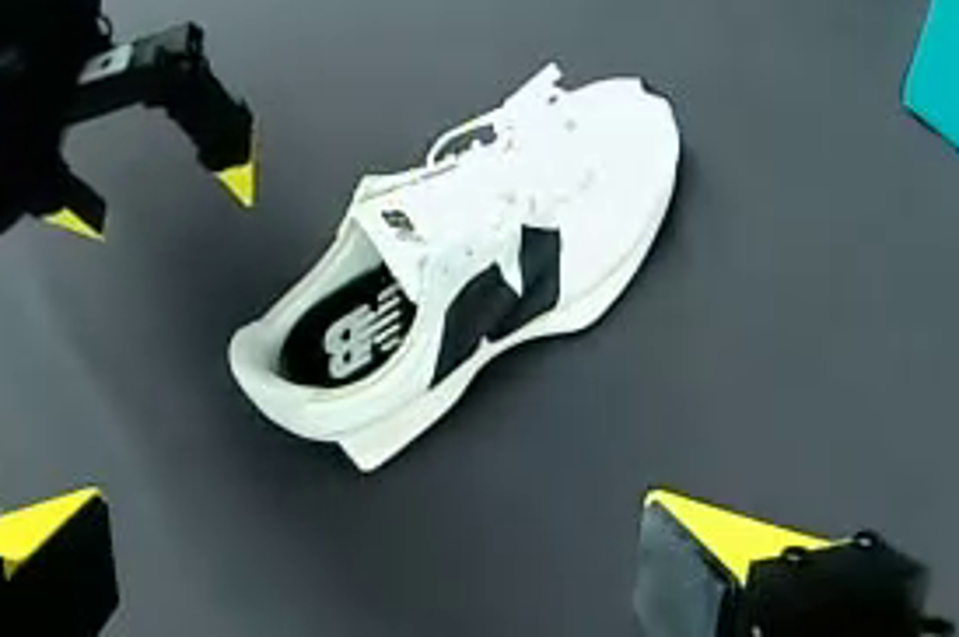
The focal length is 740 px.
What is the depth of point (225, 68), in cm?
62.4
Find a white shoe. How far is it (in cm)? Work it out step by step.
Position in the image: (509, 243)
Edge pixels: (405, 172), (518, 341)
Span in pixels = sqrt((518 - 405)**2 + (341 - 172)**2) = 203 px
Actual span ~ 11.0 cm
Distance from the camera = focal length * actual span / span in pixels = 740 * 11.0 / 203 = 40.1 cm
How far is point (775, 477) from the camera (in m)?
0.341
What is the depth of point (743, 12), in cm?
46.1
